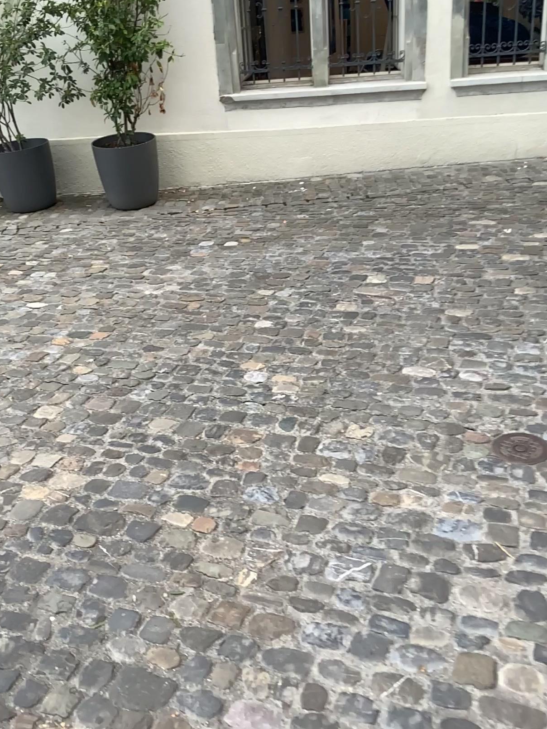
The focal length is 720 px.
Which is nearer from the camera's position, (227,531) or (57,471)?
(227,531)

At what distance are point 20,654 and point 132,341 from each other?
6.24ft

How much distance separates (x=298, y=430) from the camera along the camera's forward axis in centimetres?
272

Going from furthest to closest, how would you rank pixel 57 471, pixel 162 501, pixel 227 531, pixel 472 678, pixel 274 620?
pixel 57 471 → pixel 162 501 → pixel 227 531 → pixel 274 620 → pixel 472 678

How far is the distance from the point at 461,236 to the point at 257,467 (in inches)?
103

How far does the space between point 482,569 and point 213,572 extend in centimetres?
75

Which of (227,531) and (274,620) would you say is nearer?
(274,620)

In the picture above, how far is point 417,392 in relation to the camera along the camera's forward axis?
2861mm

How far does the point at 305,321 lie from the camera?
358 cm

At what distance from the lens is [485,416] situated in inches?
105

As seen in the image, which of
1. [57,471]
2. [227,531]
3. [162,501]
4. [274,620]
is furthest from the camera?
[57,471]

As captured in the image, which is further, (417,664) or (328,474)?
(328,474)

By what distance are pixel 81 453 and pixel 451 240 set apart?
2787 mm

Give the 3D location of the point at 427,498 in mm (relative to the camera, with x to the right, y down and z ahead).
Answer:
(482, 417, 2284)

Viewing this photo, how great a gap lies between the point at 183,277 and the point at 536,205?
2.48 m

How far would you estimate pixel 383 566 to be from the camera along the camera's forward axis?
2.05 metres

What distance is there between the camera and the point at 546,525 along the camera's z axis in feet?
6.95

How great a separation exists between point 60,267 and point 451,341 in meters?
2.80

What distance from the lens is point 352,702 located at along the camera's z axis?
168cm

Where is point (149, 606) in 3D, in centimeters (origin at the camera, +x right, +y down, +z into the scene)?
(-34, 66, 200)

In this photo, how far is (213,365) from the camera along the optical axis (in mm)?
3261

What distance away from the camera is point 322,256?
4431 millimetres

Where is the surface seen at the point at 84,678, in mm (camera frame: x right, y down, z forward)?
(-465, 771, 1804)
